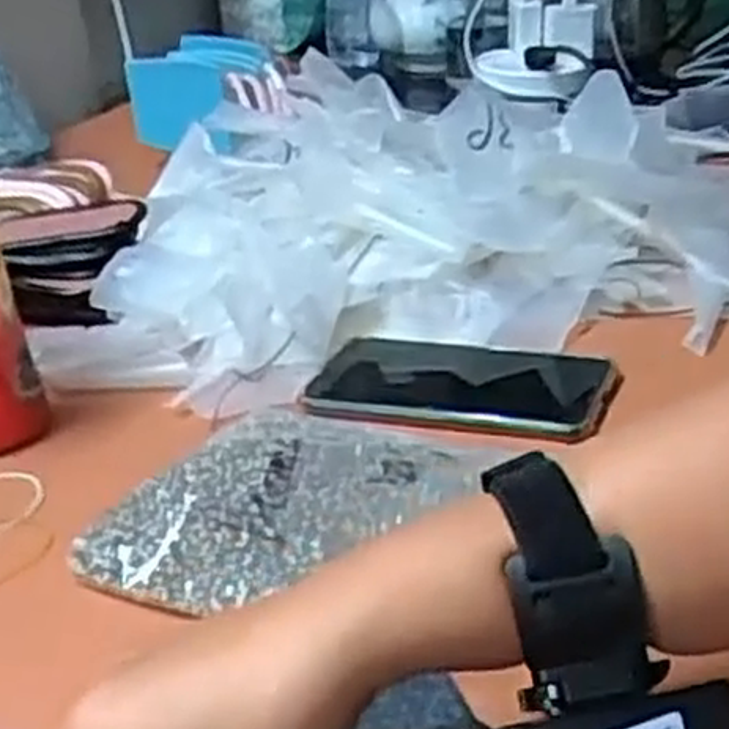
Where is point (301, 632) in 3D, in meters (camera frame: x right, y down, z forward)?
(-0.017, 0.074, 0.325)

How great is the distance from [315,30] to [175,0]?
0.577ft

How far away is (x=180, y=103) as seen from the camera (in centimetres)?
96.5

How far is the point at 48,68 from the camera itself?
4.290 feet

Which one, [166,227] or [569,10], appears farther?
[569,10]

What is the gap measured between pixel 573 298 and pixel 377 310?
115 millimetres

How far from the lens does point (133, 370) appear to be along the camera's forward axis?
0.681 meters

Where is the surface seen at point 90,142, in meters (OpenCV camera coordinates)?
(-0.245, -0.199, 1.078)

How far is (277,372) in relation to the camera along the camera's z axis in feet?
2.134

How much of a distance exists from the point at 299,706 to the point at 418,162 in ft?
1.572

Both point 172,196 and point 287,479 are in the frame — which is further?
point 172,196

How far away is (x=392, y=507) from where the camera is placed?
1.739 feet

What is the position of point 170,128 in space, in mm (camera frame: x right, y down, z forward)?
(-158, -194, 979)

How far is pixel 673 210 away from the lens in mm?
693

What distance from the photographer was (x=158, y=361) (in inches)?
27.01

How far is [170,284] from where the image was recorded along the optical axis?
709mm

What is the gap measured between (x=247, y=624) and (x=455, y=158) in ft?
1.507

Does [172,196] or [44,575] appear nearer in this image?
[44,575]

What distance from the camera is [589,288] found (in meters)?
0.670

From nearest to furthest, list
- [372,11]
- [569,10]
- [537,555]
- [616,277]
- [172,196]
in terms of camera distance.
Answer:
[537,555] → [616,277] → [172,196] → [569,10] → [372,11]

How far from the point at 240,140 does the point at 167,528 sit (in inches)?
15.86

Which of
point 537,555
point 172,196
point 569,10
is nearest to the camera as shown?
point 537,555

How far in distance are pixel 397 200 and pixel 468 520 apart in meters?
0.400
